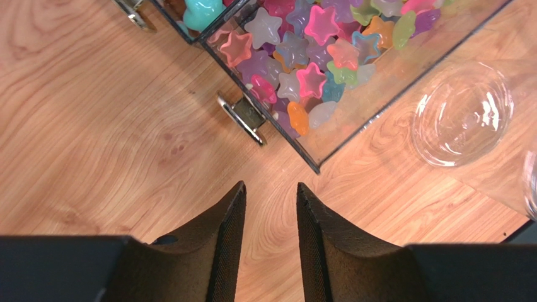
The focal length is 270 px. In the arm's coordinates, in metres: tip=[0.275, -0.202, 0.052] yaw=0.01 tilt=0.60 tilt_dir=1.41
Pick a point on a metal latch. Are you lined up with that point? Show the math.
Metal latch: at (242, 116)
Going straight down, the gripper lands at: (263, 159)
Offset right in the image ≈ -0.015 m
Offset up in the image ≈ 0.035 m
Image right, in the arm's axes = (cos(yaw), sin(yaw)) = (cos(0.01), sin(0.01)) = (1.000, 0.010)
Image up, in the arm's axes = (-sin(yaw), cos(yaw)) = (-0.010, 1.000)
Move = offset right * image right + offset up * image up = -0.015 * (1.000, 0.010) + 0.035 * (-0.010, 1.000) = (-0.015, 0.035) m
New position = tip + move = (0.275, -0.202) + (-0.015, 0.035) = (0.260, -0.167) m
Length of the move = sqrt((-0.015)^2 + 0.035^2) = 0.038 m
Lined up (within 0.02 m)? 0.038 >= 0.02, so no
